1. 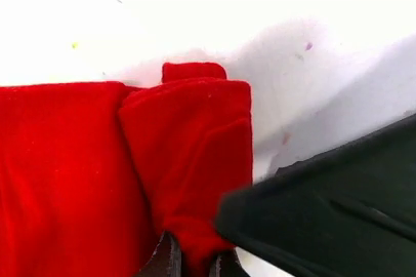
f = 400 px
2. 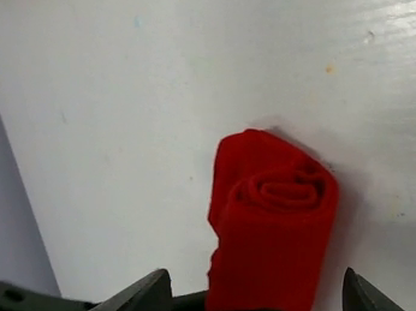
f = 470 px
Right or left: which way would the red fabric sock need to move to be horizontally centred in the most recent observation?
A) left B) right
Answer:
A
